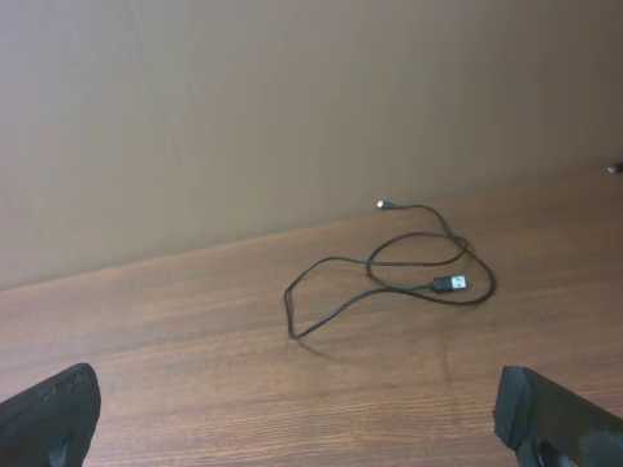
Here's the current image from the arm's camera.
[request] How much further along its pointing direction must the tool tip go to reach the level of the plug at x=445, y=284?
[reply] 289 mm
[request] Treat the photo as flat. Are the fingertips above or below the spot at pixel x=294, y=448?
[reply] above
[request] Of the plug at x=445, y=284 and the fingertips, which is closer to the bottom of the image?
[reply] the fingertips
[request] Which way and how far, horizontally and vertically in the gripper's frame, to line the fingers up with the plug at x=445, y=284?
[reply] right 138 mm; down 150 mm
